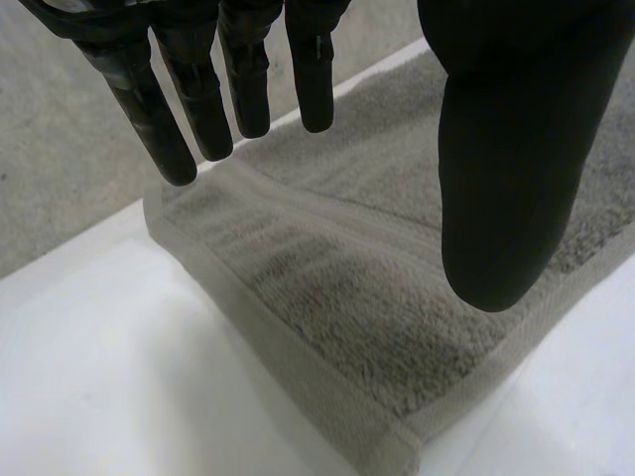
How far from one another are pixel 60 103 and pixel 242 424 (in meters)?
0.504

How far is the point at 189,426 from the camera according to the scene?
150mm

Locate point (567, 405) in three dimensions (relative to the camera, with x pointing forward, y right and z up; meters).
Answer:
(0.104, 0.067, -0.044)

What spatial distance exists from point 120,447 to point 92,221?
0.441 m

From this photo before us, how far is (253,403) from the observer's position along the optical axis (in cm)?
14.8

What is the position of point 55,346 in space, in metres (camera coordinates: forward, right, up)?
(0.250, -0.170, -0.068)

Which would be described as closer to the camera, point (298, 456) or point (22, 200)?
point (298, 456)

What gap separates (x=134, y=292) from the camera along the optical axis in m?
0.271

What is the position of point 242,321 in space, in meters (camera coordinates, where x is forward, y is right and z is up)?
(0.192, -0.037, -0.040)

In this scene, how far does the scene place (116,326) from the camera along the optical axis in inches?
9.40

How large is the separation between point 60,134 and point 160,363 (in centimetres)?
42.7

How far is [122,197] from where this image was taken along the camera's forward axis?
53.8cm

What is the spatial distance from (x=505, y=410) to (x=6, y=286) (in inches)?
20.23

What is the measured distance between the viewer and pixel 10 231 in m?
0.466

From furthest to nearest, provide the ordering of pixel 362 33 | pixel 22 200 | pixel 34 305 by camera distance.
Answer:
pixel 362 33 → pixel 22 200 → pixel 34 305

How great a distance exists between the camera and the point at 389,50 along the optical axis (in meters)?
0.816

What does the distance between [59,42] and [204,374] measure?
0.496m

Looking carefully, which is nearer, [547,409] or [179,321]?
[547,409]

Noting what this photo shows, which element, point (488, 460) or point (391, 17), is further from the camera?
point (391, 17)

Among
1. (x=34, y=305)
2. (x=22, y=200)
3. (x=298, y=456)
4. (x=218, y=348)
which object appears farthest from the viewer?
(x=22, y=200)

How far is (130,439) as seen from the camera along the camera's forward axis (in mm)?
156

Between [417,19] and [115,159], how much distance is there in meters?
0.705

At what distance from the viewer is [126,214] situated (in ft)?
1.643
